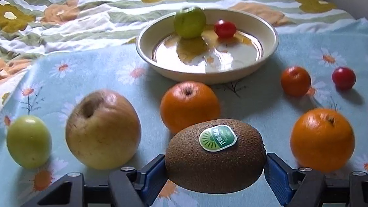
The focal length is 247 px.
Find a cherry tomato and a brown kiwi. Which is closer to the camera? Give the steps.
Cherry tomato: pixel (224, 28), depth ≈ 36.8 cm
Brown kiwi: pixel (216, 155), depth ≈ 12.8 cm
Depths: 12.8 < 36.8
Closer to the camera: brown kiwi
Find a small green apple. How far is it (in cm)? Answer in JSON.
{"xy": [28, 141], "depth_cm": 18.6}
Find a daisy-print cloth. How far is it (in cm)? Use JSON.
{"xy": [336, 46], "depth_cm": 38.4}
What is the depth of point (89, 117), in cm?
19.2
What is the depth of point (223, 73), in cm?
26.9
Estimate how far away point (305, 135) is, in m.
0.195
